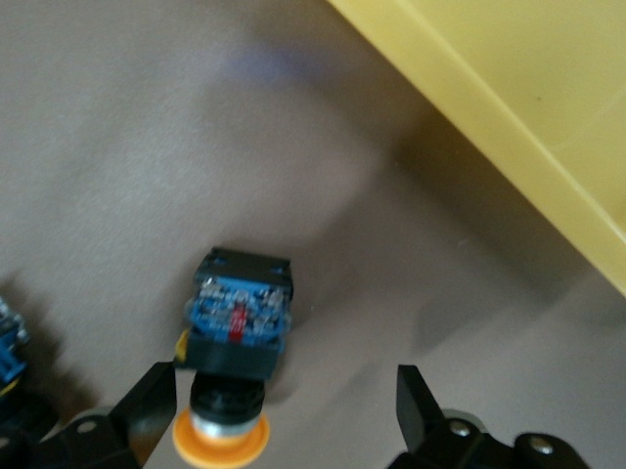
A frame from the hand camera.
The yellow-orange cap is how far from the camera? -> 0.145 m
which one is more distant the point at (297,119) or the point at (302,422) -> the point at (302,422)
